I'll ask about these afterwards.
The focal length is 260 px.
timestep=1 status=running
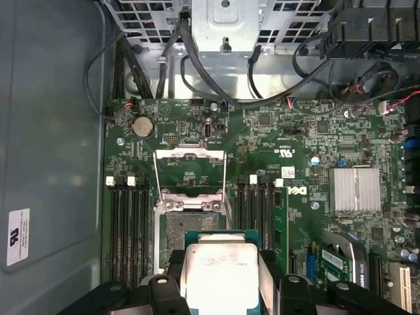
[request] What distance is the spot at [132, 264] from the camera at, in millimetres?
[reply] 252 millimeters
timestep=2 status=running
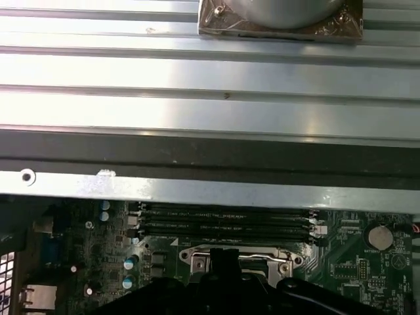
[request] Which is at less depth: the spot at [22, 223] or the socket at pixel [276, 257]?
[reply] the spot at [22, 223]
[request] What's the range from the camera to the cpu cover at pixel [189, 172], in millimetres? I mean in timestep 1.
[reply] 260 millimeters
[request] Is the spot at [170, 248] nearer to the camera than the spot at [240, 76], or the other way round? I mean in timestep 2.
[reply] the spot at [170, 248]
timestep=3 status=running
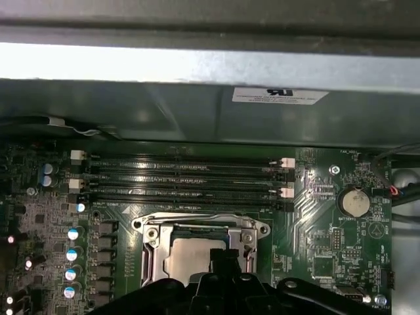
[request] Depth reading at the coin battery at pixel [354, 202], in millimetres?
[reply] 188 millimeters
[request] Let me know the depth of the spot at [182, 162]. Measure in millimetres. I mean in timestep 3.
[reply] 195 millimeters
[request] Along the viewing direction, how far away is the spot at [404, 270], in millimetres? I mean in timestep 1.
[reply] 238 millimeters
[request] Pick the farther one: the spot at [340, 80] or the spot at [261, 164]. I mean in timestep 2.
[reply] the spot at [340, 80]
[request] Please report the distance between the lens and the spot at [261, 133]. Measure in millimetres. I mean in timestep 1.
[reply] 262 millimeters
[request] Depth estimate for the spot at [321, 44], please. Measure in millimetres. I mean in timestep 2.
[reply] 255 millimeters
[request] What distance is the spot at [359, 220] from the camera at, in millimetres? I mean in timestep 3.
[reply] 193 millimeters
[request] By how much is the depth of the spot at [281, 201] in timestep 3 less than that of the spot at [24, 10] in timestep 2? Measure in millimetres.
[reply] 73 millimeters
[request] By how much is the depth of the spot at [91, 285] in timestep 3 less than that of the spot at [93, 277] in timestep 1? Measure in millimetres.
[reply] 57 millimeters
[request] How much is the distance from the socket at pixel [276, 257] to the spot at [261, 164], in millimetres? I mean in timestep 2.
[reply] 166 millimeters
